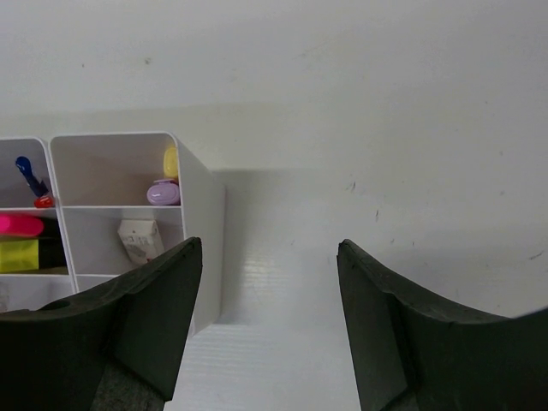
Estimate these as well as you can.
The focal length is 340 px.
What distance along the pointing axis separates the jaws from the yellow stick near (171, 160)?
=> 0.096 m
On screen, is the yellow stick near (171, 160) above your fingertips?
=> yes
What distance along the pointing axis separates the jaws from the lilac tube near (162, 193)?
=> 0.073 m
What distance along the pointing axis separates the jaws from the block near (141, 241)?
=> 0.086 m
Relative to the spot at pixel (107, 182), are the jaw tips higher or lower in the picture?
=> lower
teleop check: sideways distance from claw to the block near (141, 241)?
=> left by 0.121 m
